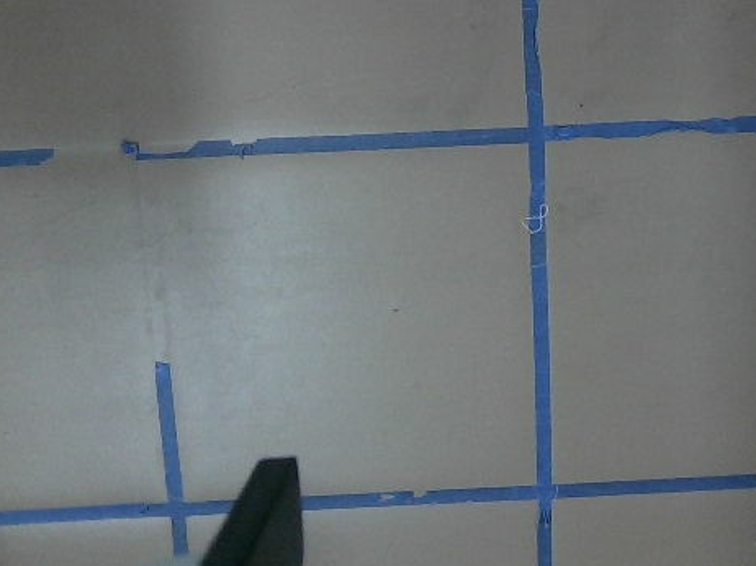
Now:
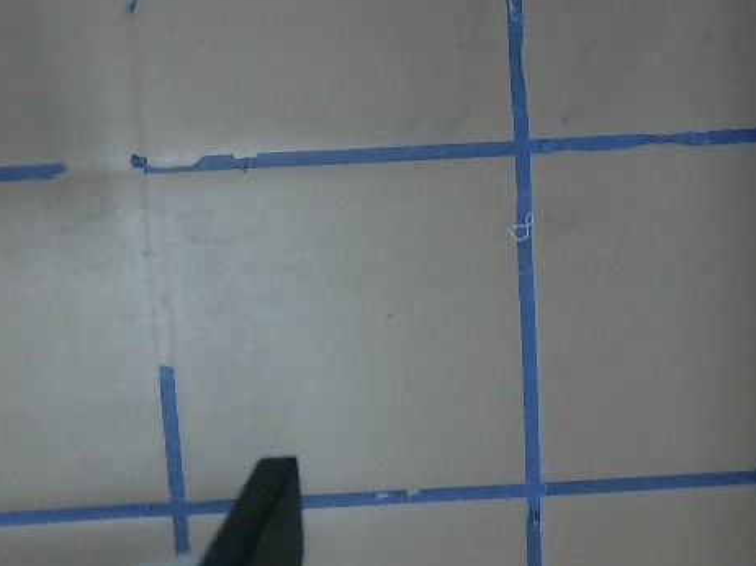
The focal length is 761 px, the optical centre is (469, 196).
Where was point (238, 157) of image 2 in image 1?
[235, 143]
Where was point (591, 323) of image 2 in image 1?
[607, 319]
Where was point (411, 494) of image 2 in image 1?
[417, 496]
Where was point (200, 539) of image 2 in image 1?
[199, 539]
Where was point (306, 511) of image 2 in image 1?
[308, 512]
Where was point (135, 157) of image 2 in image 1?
[126, 142]
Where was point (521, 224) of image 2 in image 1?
[534, 216]
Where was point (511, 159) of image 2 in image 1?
[524, 146]
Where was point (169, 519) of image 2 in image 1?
[167, 519]
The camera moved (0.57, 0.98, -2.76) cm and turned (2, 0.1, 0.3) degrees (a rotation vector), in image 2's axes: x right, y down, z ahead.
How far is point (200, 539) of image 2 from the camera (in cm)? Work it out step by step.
Match in image 1: (199, 539)
Lens distortion: small
With the camera's turn undone = (199, 539) rotated by (-2, -0.1, -0.3) degrees = (195, 573)
Shift in y = 573 - 539 = 34 px
Pixels from centre = 573 - 196 = 377 px
Depth = (focal length * move down - pixels from centre * move ahead) / shift = (761 * 0.98 - 377 * (-2.76)) / 34 = (745.78 - (-1040.52)) / 34 = 1786.3 / 34 = 52.5 cm
